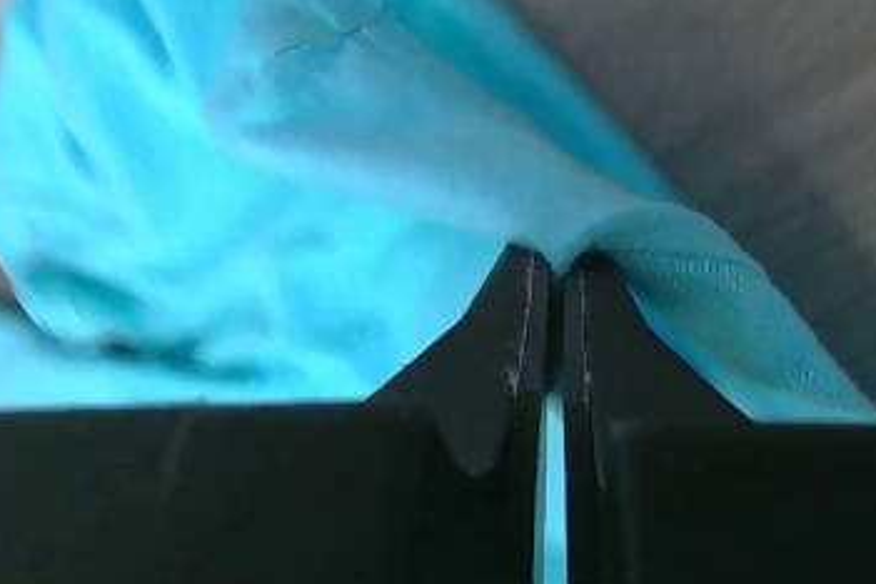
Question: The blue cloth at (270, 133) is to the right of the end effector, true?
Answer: no

